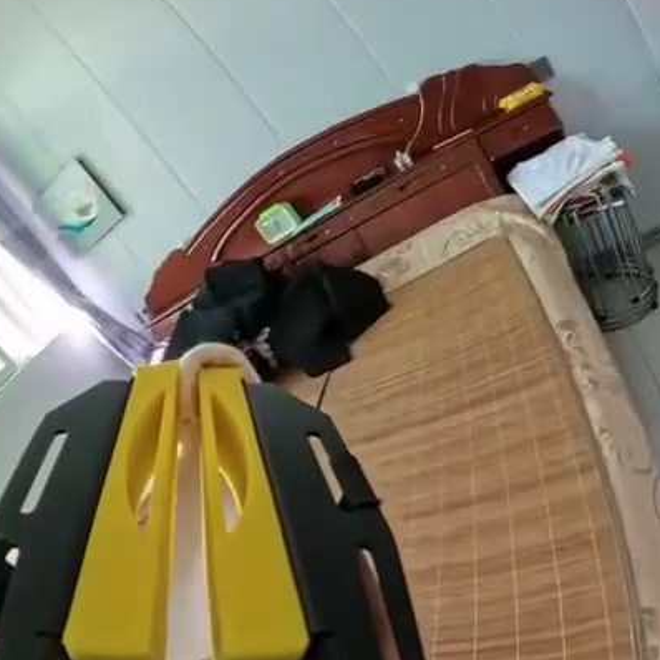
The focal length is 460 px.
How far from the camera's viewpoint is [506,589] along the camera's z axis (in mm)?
690

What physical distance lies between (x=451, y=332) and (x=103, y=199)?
2.090m

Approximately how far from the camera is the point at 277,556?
0.069m

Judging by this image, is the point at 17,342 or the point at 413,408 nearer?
the point at 413,408

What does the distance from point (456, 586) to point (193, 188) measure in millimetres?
2217

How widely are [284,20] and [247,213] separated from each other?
3.119 ft

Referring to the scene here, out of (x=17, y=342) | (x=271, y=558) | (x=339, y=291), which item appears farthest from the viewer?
(x=17, y=342)

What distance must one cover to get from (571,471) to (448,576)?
29.9 cm

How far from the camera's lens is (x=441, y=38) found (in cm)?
184.0

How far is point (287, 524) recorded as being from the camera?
7.4cm

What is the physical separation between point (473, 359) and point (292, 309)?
808mm

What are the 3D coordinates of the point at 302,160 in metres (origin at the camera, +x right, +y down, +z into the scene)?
(-0.100, -0.795, 2.118)

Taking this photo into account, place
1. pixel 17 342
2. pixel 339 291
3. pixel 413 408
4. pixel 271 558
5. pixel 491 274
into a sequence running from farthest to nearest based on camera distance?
pixel 17 342, pixel 339 291, pixel 491 274, pixel 413 408, pixel 271 558

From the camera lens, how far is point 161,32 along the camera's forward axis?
1.950 m

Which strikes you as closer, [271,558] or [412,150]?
[271,558]

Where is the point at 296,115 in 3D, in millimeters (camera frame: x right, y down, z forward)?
(-117, -1024, 2110)

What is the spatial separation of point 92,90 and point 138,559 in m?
2.742

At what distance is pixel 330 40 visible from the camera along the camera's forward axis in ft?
6.300

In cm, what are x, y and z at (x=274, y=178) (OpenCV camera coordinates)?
(-24.2, -73.5, 218.1)

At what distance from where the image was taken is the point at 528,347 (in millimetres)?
1179

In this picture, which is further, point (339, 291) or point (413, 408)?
point (339, 291)

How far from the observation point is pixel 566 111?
6.086 ft

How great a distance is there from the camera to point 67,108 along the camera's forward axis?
7.121 feet
